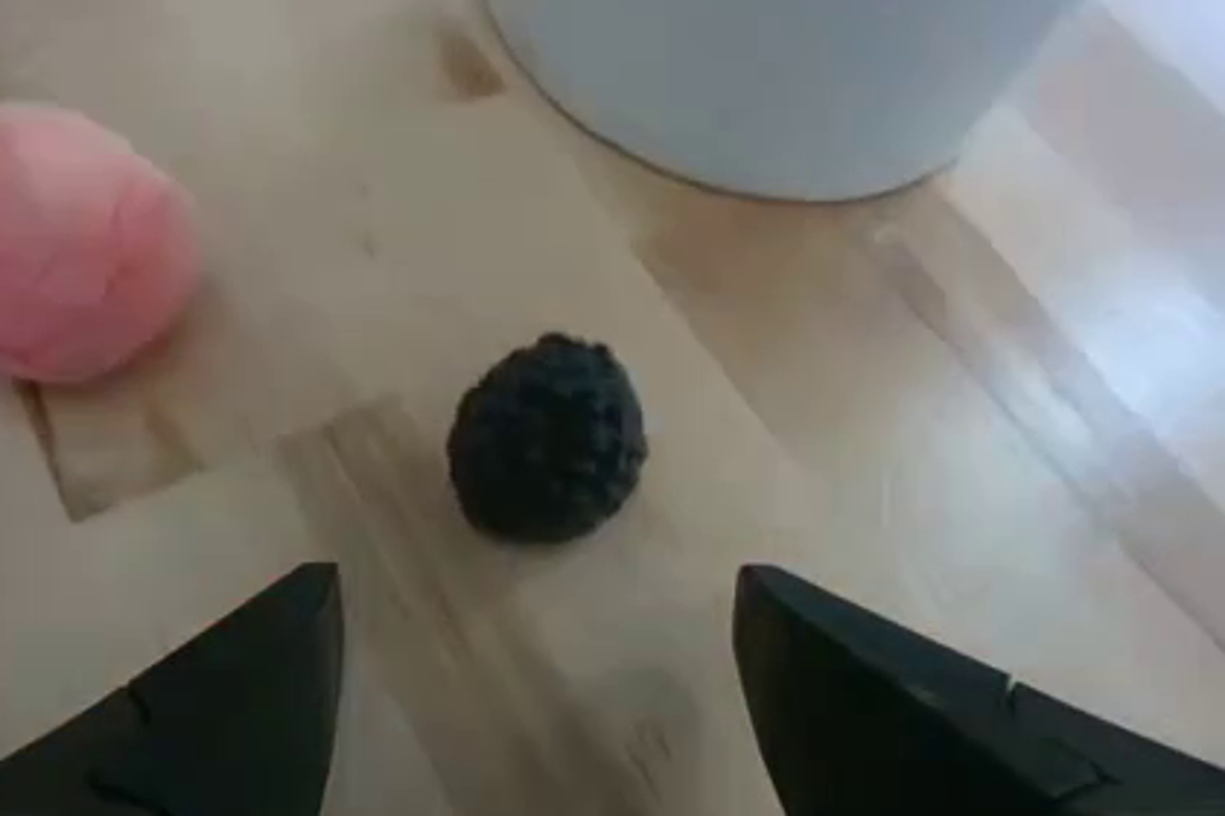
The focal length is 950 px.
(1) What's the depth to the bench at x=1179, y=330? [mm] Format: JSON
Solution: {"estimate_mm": 153}
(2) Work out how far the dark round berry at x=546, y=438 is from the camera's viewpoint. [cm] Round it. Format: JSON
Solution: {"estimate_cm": 11}
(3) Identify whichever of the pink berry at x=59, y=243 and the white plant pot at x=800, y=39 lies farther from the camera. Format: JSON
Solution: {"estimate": "white plant pot"}
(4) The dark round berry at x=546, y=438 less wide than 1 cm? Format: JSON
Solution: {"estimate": false}
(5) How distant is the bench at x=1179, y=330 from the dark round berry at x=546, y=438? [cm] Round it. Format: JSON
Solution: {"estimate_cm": 12}
